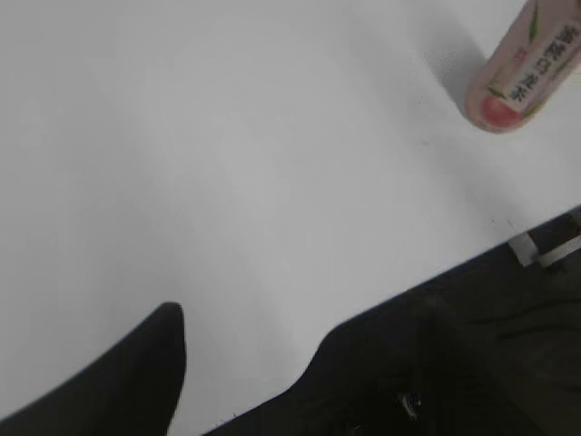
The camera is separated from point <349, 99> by 16.9 inches.
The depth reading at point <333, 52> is 17.9 inches.
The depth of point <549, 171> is 16.1 inches.
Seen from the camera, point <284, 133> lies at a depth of 16.1 inches.
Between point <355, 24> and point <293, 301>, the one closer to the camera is point <293, 301>.
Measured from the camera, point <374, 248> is 14.5 inches away.
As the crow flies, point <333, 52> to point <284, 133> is 4.4 inches.
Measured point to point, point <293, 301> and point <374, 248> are 3.2 inches apart.
